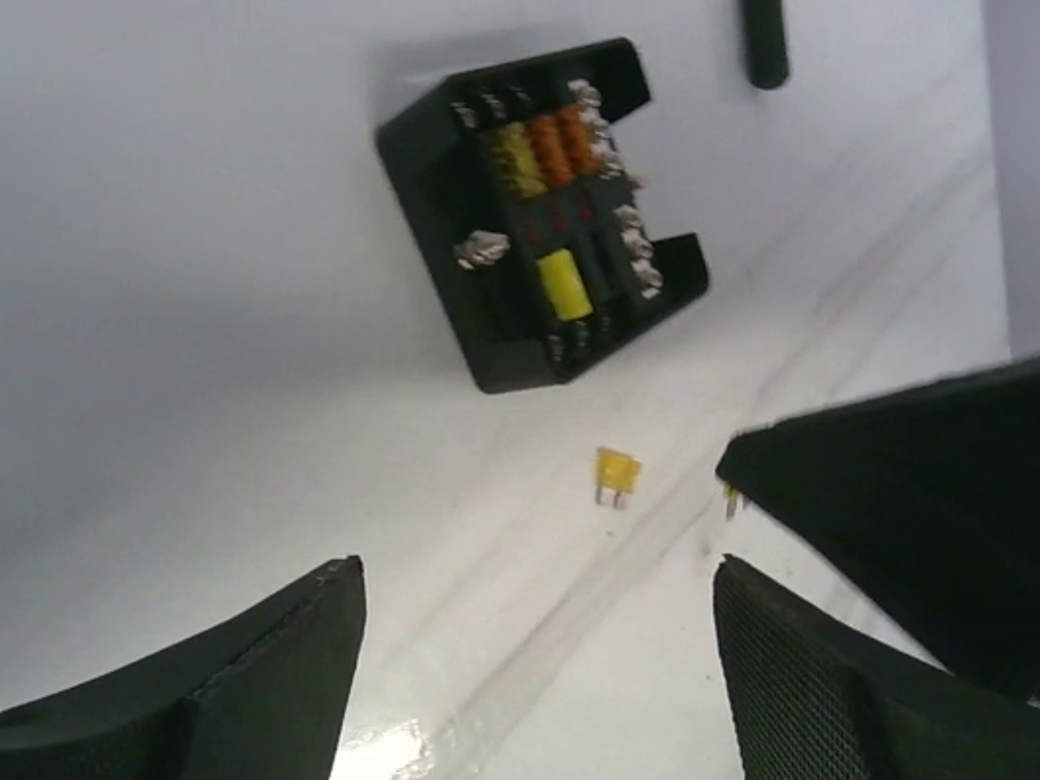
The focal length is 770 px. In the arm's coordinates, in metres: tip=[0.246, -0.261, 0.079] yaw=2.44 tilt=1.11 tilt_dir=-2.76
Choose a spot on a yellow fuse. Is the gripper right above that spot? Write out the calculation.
Yellow fuse: pixel (566, 290)
Going straight down, the gripper lands at: (330, 552)
Gap right in the picture ≈ 0.054 m
Gap up in the picture ≈ 0.072 m
Picture right, in the arm's axes = (cos(yaw), sin(yaw)) = (cos(2.44), sin(2.44)) = (-0.764, 0.645)
Picture up, in the arm's axes = (-sin(yaw), cos(yaw)) = (-0.645, -0.764)
Move = gap right × picture right + gap up × picture up = 0.054 × (-0.764, 0.645) + 0.072 × (-0.645, -0.764) = (-0.088, -0.020) m
Goal = tip + move = (0.246, -0.261) + (-0.088, -0.020) = (0.158, -0.281) m
Length of the move = √((-0.088)² + (-0.020)²) = 0.090 m
Lined up (within 0.02 m)? 0.090 ≥ 0.02, so no
